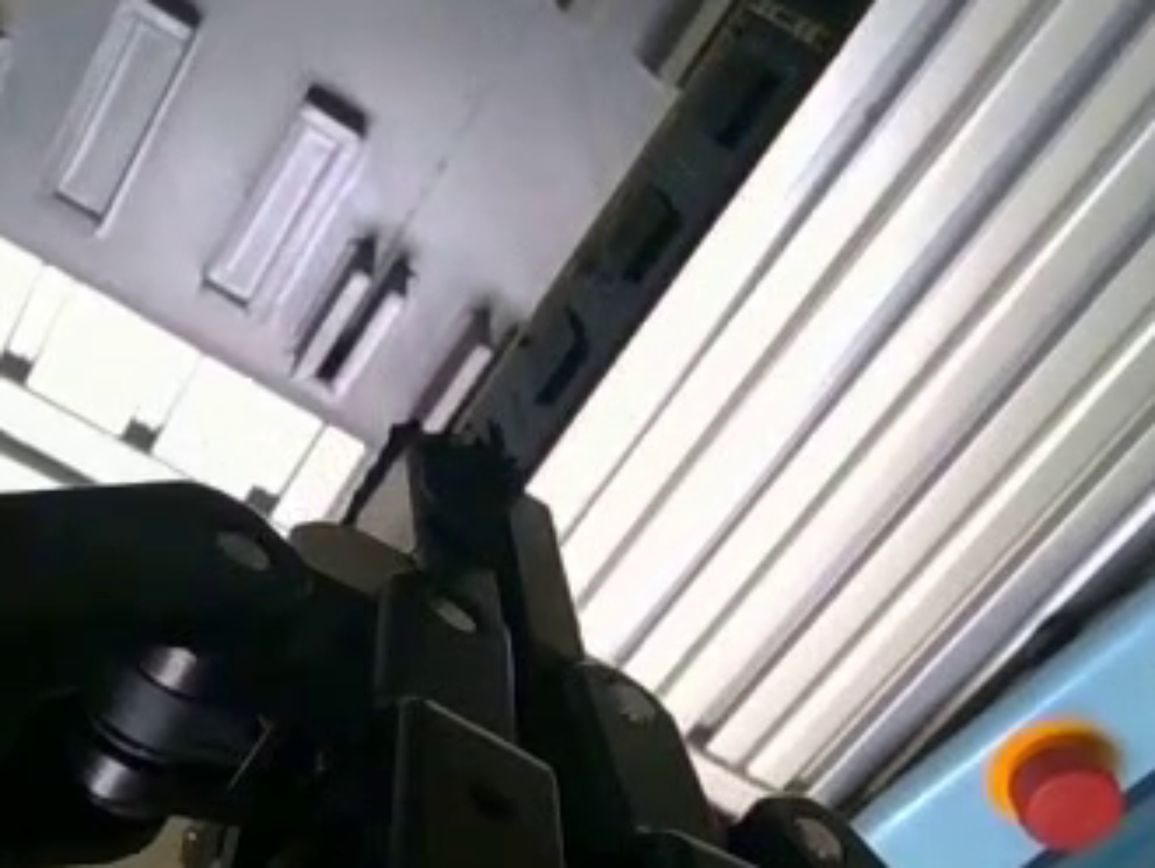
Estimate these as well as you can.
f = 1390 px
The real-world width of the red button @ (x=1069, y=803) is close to 1.1 inches.
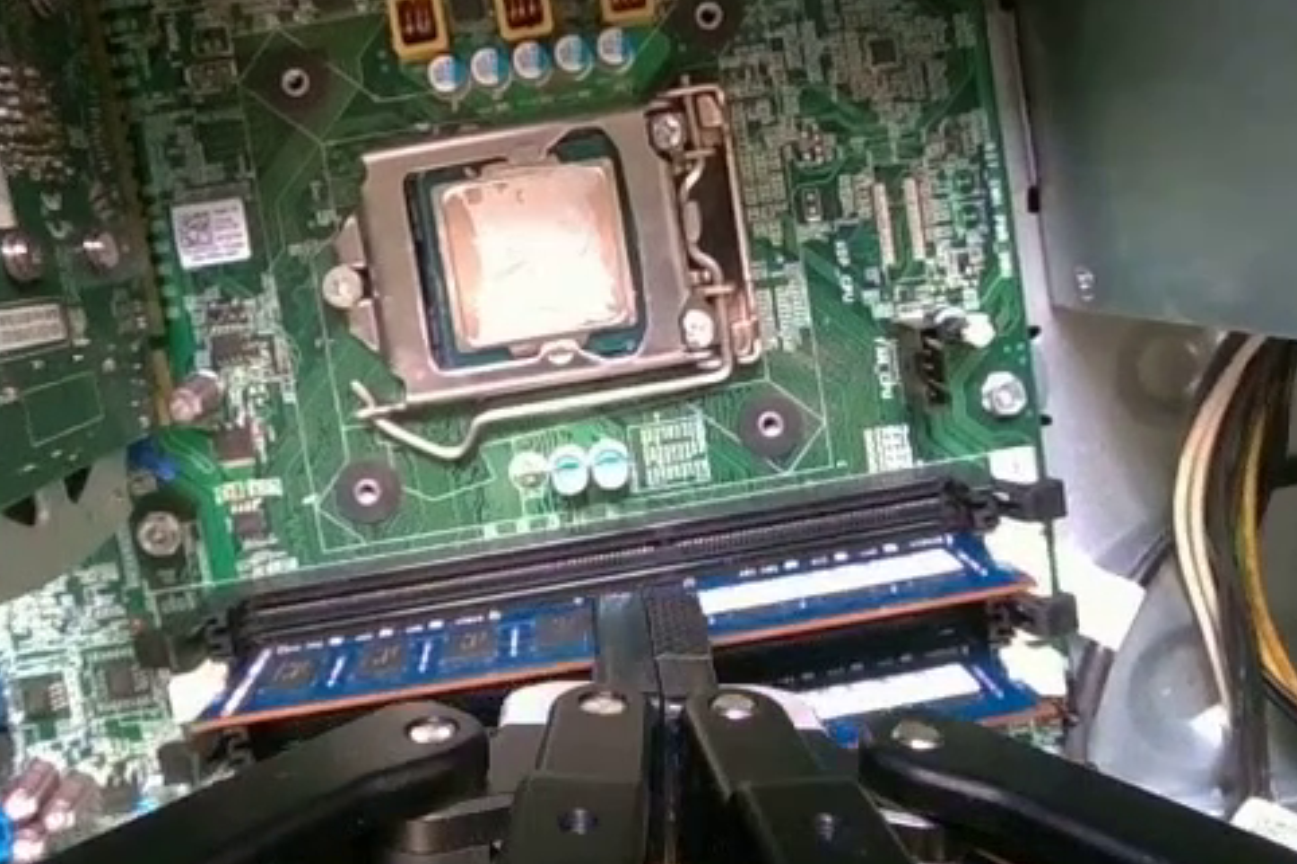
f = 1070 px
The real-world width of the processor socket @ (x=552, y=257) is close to 2.0 inches.
